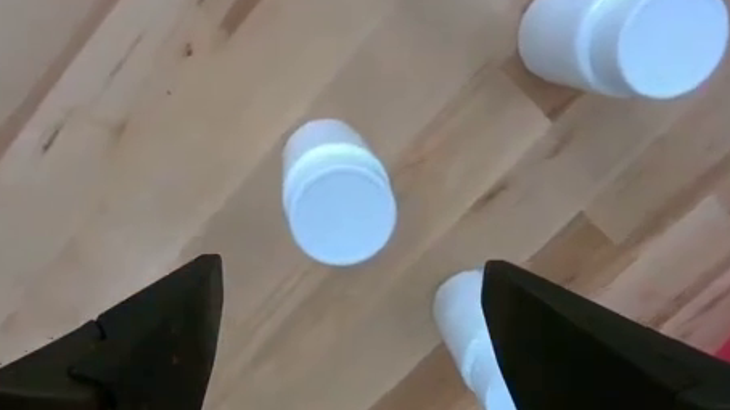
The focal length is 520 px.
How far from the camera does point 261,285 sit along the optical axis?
0.252 m

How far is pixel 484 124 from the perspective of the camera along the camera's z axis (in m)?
0.243

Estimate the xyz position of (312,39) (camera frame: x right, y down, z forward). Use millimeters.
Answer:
(-23, -70, 219)

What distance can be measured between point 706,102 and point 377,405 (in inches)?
8.73

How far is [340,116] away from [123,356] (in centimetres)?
18.0

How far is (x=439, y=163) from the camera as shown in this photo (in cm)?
24.6

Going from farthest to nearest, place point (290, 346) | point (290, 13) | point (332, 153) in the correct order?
point (290, 346), point (290, 13), point (332, 153)

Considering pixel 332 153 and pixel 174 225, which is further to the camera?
pixel 174 225

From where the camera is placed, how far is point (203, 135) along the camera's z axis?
0.224m

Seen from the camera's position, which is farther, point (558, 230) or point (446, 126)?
point (558, 230)

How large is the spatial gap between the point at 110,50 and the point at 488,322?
7.31 inches

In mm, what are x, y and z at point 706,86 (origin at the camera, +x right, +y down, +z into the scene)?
(157, -55, 254)

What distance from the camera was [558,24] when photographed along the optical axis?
0.200m

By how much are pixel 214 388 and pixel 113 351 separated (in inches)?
8.84

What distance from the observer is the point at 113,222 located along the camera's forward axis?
230 millimetres

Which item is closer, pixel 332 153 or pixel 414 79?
pixel 332 153

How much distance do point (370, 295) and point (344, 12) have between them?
0.442 ft

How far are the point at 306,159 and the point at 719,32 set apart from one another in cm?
13.7

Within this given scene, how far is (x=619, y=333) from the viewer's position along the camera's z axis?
0.077 m

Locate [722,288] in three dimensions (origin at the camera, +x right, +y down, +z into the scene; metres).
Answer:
(0.189, 0.044, 0.295)

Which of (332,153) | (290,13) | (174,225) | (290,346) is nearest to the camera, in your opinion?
(332,153)

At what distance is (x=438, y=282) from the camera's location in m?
0.267

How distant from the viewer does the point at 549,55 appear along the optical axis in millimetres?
210
